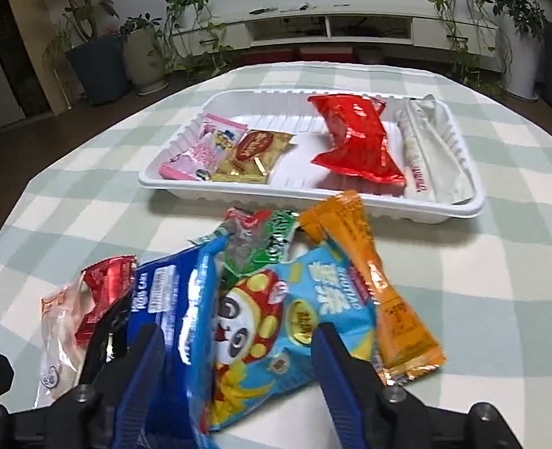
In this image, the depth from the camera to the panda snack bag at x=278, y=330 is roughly 0.143 meters.
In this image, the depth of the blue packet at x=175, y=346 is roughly 0.125 meters.
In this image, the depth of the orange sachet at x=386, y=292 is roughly 0.160 meters.
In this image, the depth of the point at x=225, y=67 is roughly 1.977 meters.
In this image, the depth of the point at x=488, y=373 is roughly 0.138 meters.
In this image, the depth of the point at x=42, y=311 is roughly 0.188 meters.
